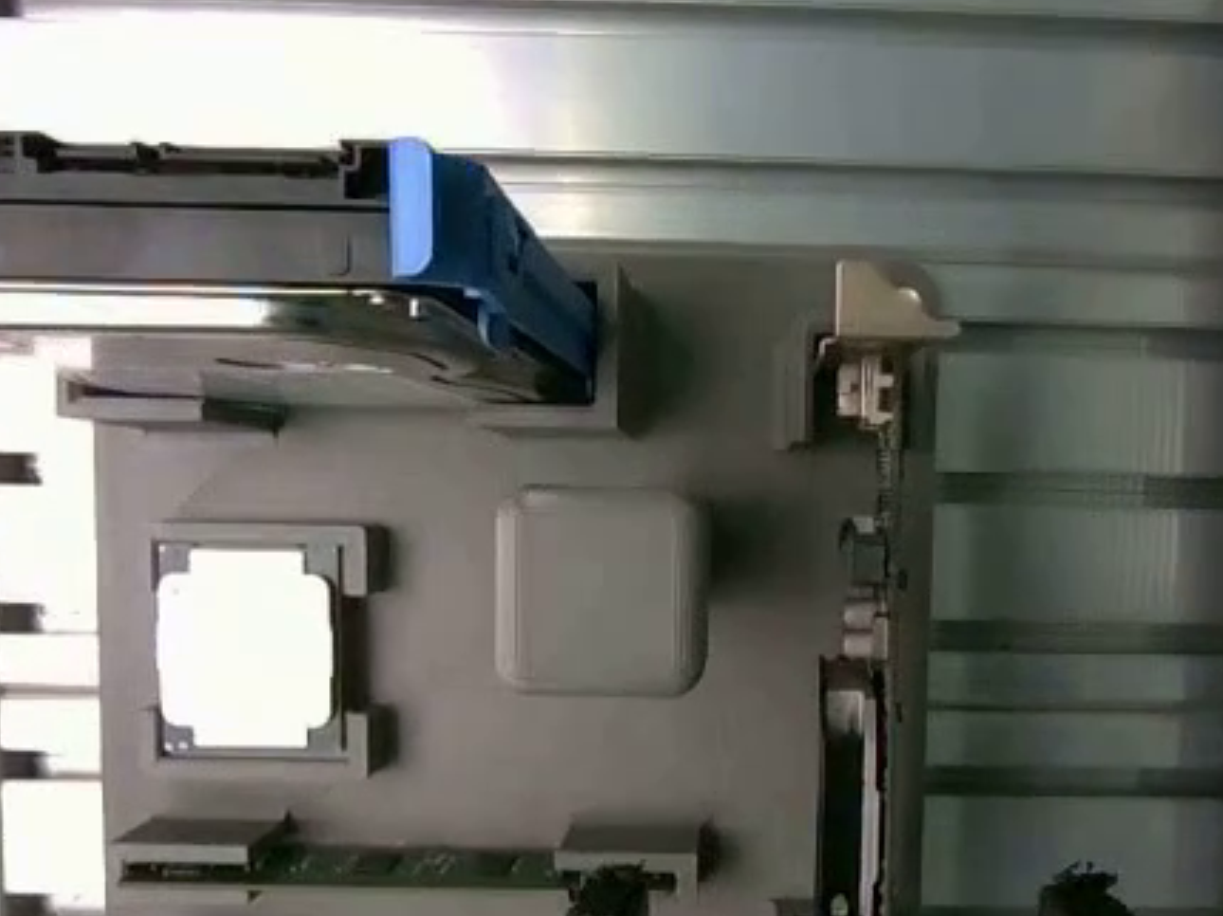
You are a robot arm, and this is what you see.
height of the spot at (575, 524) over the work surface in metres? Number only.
0.145
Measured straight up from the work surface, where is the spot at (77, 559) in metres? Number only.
0.000
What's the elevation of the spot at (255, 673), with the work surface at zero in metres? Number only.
0.023
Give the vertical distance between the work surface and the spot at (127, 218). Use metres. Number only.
0.154
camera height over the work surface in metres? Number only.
0.297
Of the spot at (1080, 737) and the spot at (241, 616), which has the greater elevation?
spot at (241, 616)
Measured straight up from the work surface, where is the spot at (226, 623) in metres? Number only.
0.023
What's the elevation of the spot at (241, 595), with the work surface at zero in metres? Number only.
0.022
